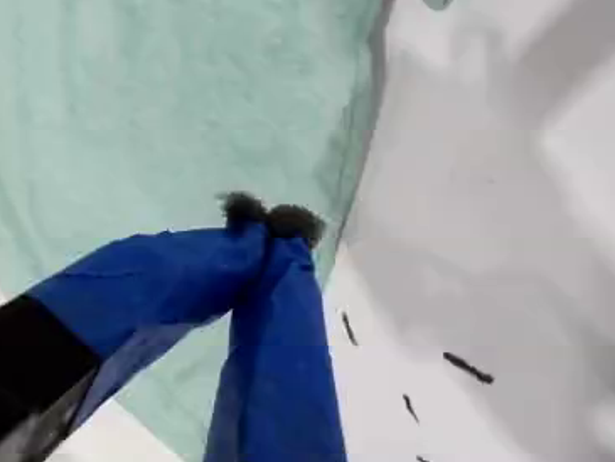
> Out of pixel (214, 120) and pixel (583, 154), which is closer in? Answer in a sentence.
Of pixel (214, 120) and pixel (583, 154), the shallower in depth is pixel (583, 154).
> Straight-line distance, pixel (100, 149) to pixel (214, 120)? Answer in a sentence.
The segment joining pixel (100, 149) and pixel (214, 120) has a length of 2.4 inches.
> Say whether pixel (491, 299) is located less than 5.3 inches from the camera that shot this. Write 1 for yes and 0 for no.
0
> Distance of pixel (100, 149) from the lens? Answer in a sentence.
Pixel (100, 149) appears at a camera distance of 12.7 inches.
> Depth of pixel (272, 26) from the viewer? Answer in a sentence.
Along the camera's viewing axis, pixel (272, 26) is 10.3 inches out.
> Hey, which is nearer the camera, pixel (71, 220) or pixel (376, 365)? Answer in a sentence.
When pixel (71, 220) and pixel (376, 365) are compared by distance to the camera, the closer is pixel (376, 365).
